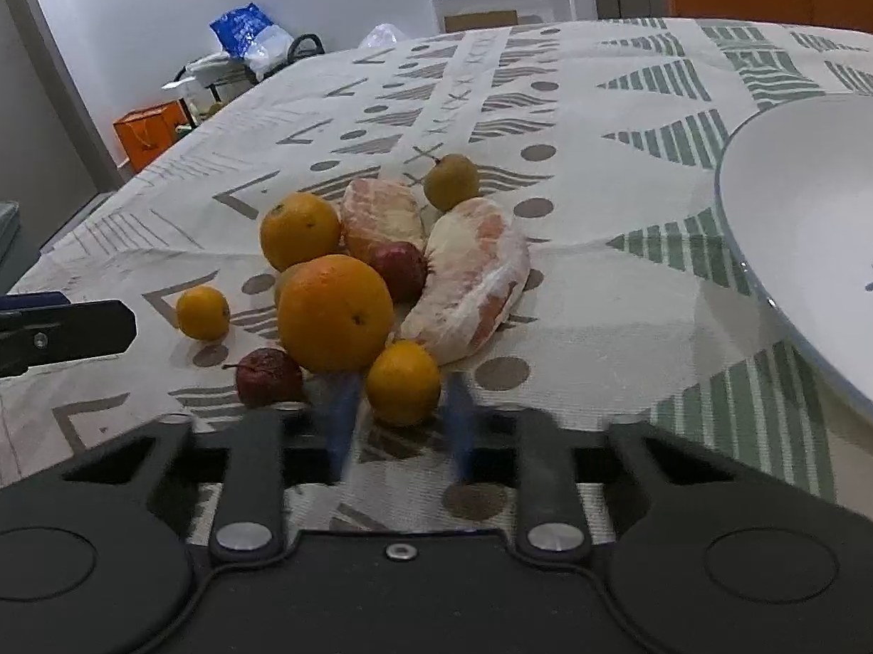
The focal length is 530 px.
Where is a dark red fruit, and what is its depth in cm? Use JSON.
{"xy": [269, 376], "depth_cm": 18.0}
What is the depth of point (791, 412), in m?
0.126
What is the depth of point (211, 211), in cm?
32.1
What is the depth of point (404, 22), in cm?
173.6
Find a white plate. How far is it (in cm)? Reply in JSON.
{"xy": [834, 189], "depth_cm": 17.7}
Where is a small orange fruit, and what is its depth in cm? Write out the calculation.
Location: (336, 308)
Edge pixels: (277, 313), (393, 313)
Size in the image = 393 - 277 = 116 px
Real size: about 4.1 cm
Depth = focal length * real size / size in the image = 530 * 4.1 / 116 = 18.7 cm
